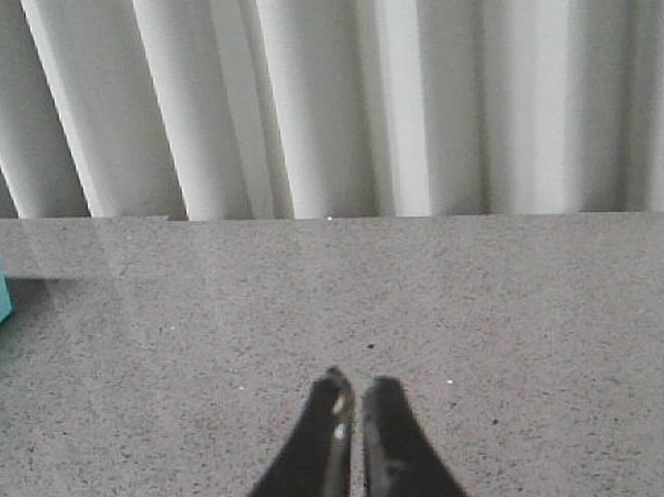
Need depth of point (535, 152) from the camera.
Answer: approximately 27.6 in
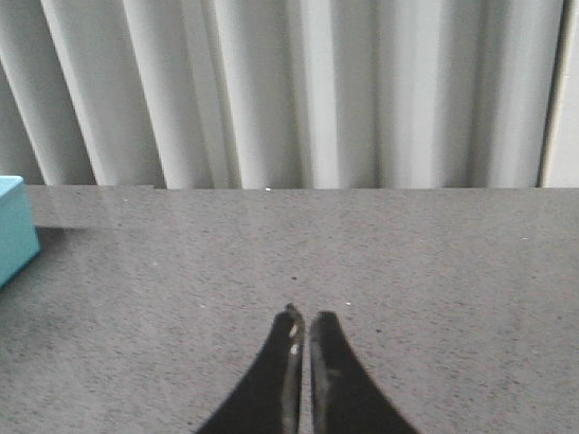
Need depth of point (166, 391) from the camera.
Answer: approximately 18.3 in
